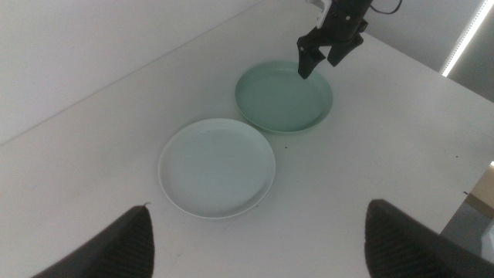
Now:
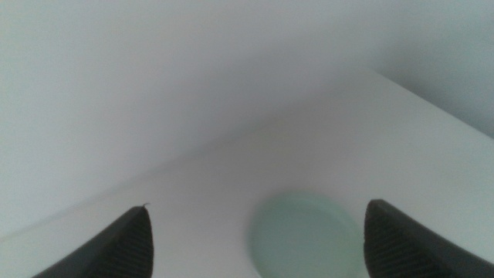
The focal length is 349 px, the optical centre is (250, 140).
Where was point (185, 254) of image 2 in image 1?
[100, 197]
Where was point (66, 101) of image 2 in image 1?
out of view
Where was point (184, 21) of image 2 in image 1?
out of view
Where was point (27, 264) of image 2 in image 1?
out of view
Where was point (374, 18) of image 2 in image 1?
out of view
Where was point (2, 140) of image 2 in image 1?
out of view
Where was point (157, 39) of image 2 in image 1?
out of view
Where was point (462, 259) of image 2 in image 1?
on the gripper
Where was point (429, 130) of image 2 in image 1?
hidden
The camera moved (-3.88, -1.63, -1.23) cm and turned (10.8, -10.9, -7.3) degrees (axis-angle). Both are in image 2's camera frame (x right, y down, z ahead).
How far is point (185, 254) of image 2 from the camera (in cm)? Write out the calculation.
In image 1: (100, 197)
Lens distortion: small
With the camera's turn undone = (100, 197) rotated by (-10.8, 10.9, 7.3) degrees = (159, 246)
Disparity in x = 159 - 185 = -26 px
Pixels from centre = 159 - 250 = -91 px
Depth = (focal length * move right - pixels from centre * move ahead) / disparity = (349 * (-3.88) - (-91) * (-1.23)) / (-26) = (-1354.12 - 111.93) / (-26) = -1466.05 / (-26) = 56.4 cm
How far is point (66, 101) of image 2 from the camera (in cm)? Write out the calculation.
In image 1: out of view, so can't triangulate
Estimated depth ~ 54.1 cm
